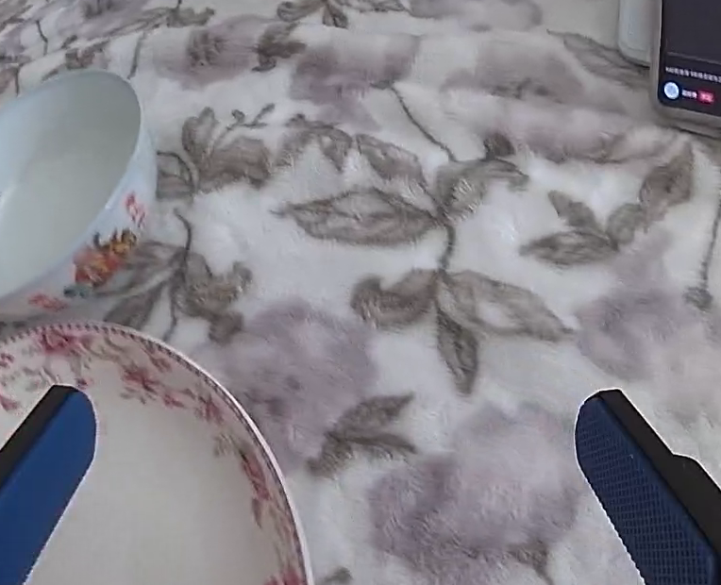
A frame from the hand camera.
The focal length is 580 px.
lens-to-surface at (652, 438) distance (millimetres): 87
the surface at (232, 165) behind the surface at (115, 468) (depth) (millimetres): 53
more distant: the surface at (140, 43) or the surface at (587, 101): surface at (140, 43)
